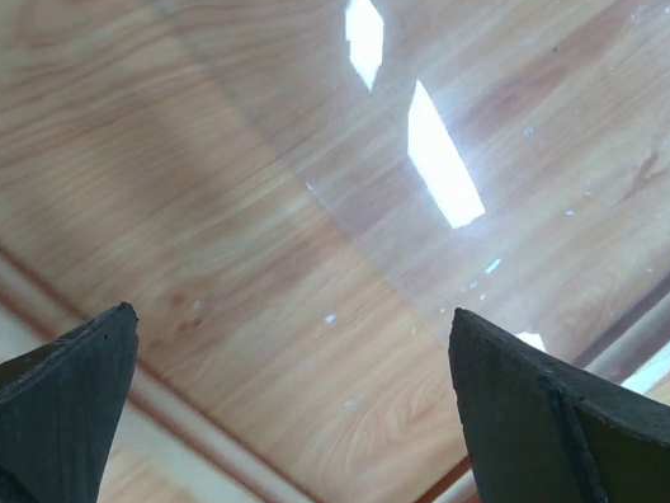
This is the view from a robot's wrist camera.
Can you estimate how far the spot at (x=527, y=235) is from the spot at (x=97, y=116)?
1. 322 mm
2. 168 mm
2. 168 mm

Can you estimate how far the spot at (x=597, y=215) is from the spot at (x=156, y=297)?
1. 113 mm
2. 70 mm
3. 180 mm
3. 180 mm

Can you estimate how far the spot at (x=20, y=297) is from the spot at (x=374, y=288)?
1. 213 mm
2. 127 mm
2. 127 mm

So how far away from us is the spot at (x=156, y=297) in this picture?
1. 466 mm
2. 298 mm
3. 191 mm
3. 191 mm

Camera distance of the spot at (x=597, y=215)?
1. 167 mm
2. 235 mm
3. 118 mm
2. 235 mm

From the viewpoint of this shot, is the spot at (x=97, y=116) under 200 mm away?
1. No
2. Yes
2. Yes

